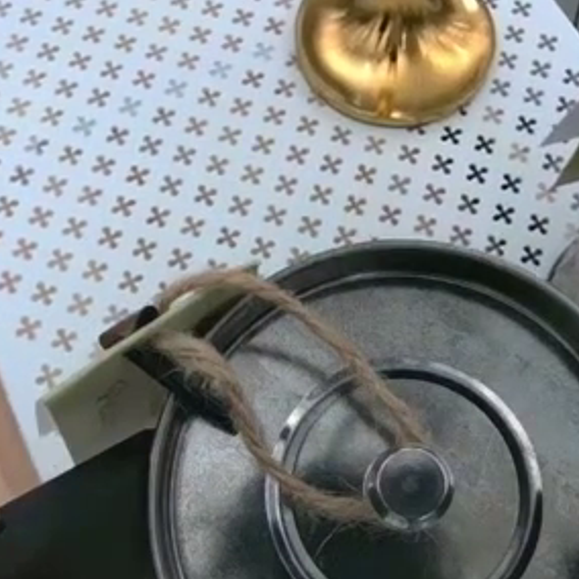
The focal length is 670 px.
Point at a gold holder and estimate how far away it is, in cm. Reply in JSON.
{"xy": [392, 25], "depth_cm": 20.3}
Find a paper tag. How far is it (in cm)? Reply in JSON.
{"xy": [102, 406], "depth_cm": 9.7}
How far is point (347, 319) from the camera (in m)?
0.101
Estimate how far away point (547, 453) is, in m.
0.096
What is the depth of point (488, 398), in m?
0.097
